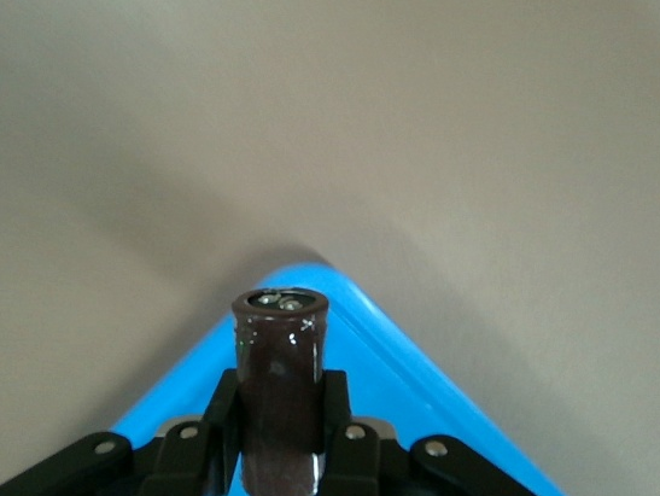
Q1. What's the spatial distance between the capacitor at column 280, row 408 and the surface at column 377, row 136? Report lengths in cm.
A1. 18.6

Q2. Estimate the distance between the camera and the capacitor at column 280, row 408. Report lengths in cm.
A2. 13.5

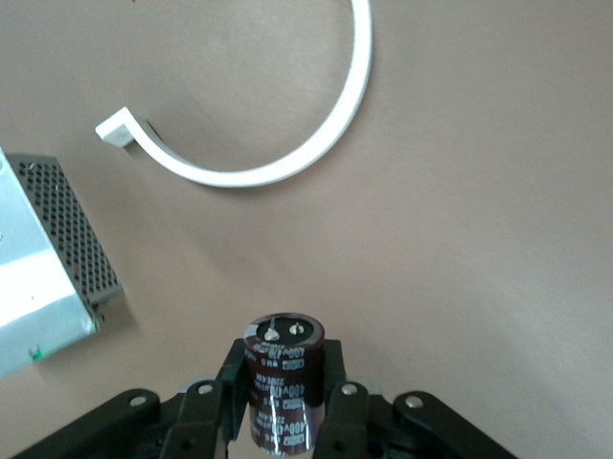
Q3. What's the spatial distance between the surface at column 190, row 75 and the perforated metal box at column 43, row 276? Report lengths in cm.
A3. 15.9

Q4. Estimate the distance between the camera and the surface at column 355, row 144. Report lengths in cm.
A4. 22.9

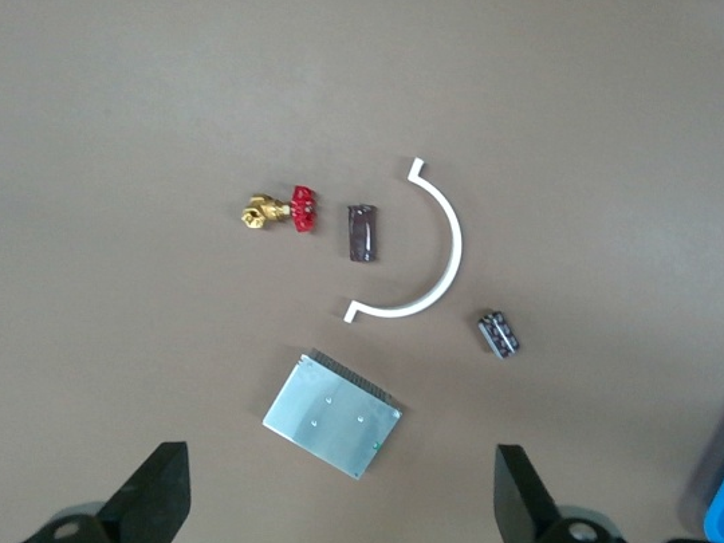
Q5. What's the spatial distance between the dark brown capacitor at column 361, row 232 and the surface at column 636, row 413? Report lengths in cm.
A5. 39.2

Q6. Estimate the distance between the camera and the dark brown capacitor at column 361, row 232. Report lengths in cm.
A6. 57.5

